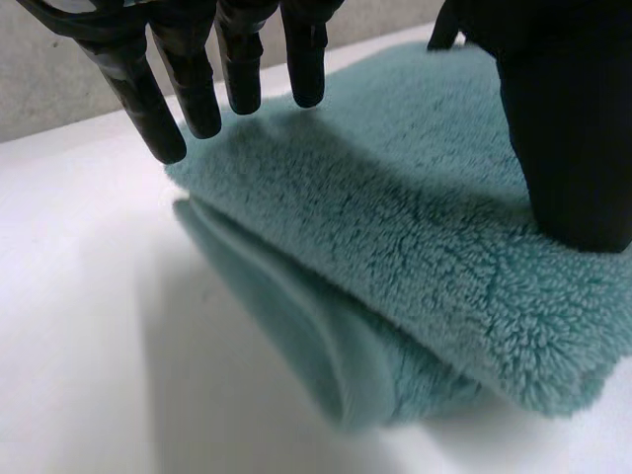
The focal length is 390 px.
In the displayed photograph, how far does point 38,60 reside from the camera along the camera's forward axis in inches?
20.32

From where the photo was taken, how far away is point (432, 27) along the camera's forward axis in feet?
2.382

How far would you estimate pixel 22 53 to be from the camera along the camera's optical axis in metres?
0.506

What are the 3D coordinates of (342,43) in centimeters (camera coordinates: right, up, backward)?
(4.5, 35.1, -68.9)

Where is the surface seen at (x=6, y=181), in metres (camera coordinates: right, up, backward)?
(-0.316, 0.060, -0.391)

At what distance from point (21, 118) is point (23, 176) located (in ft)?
0.685

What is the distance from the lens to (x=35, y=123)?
0.544 meters

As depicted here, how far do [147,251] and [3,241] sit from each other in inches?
4.78

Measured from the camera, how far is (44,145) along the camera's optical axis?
48.2cm

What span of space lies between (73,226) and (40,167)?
18.9cm

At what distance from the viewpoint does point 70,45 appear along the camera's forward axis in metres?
0.523

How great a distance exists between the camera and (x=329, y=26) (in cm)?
66.5

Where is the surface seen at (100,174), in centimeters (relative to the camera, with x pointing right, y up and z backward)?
(-20.1, 6.1, -35.8)

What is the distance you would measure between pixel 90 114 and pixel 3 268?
408 millimetres

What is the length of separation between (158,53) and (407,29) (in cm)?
45.5

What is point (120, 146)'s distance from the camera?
16.42 inches

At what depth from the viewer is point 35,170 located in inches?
15.83
